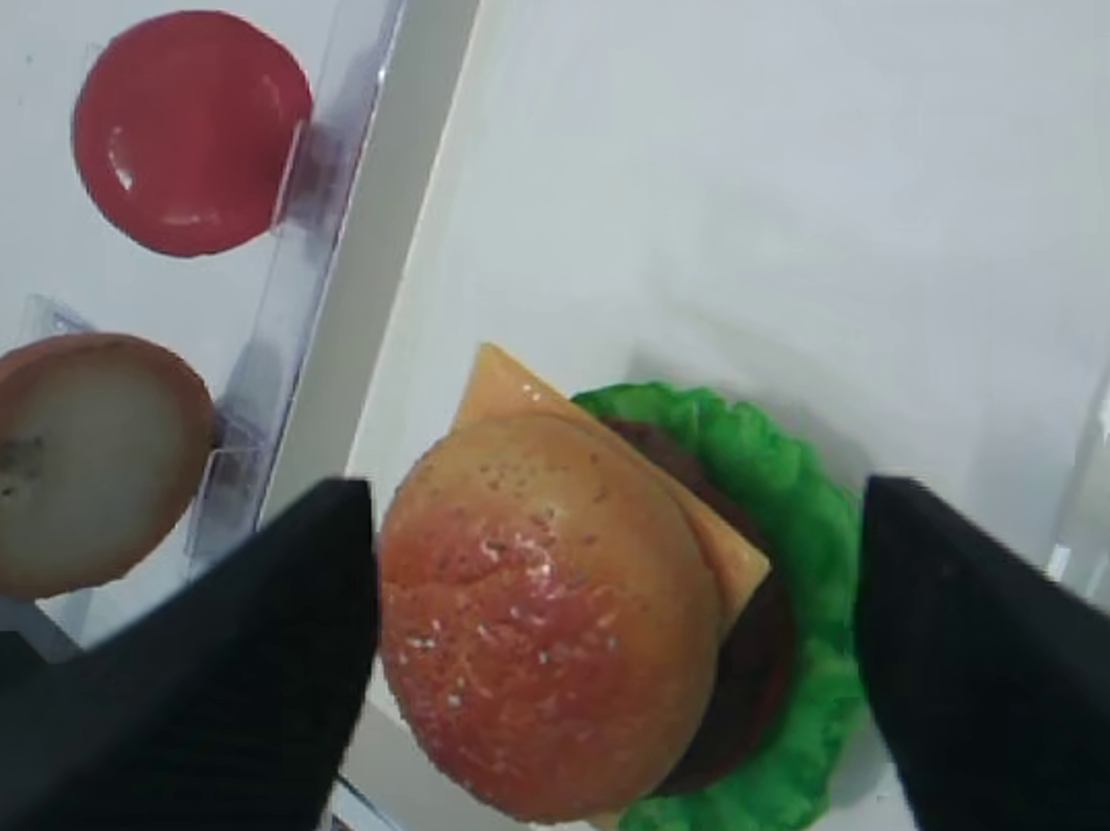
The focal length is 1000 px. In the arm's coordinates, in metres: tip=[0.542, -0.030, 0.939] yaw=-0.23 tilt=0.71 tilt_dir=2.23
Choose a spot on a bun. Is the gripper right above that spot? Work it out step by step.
Bun: pixel (556, 609)
Going straight down, the gripper lands at: (954, 462)
Offset right in the picture ≈ -0.049 m
Offset up in the picture ≈ -0.024 m
Picture right, in the arm's axes = (cos(yaw), sin(yaw)) = (cos(-0.23), sin(-0.23)) = (0.974, -0.228)
Picture up, in the arm's axes = (-sin(yaw), cos(yaw)) = (0.228, 0.974)
Move = offset right × picture right + offset up × picture up = -0.049 × (0.974, -0.228) + (-0.024) × (0.228, 0.974) = (-0.053, -0.012) m
Target = tip + move = (0.542, -0.030) + (-0.053, -0.012) = (0.489, -0.042) m
Length of the move = √((-0.053)² + (-0.012)²) = 0.054 m
Lined up (within 0.02 m)? 0.054 ≥ 0.02, so no
